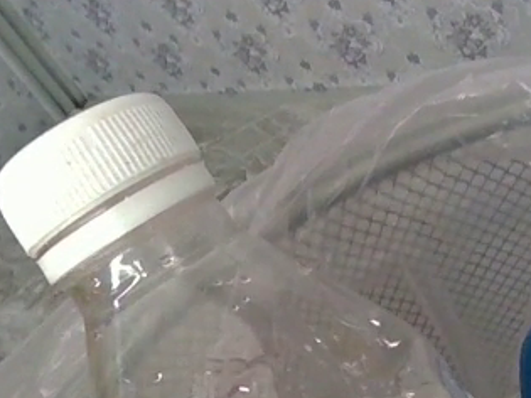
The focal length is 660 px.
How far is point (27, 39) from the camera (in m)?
0.800
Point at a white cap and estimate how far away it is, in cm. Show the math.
Pixel: (122, 161)
Edge pixels: (12, 230), (183, 126)
Apparent span = √((183 - 12)² + (230 - 126)²) = 200 px
Real span ≈ 3.0 cm
Depth = focal length · real span / apparent span = 660 · 3.0 / 200 = 9.9 cm
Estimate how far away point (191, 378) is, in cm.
9.1
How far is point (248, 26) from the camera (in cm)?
65.6
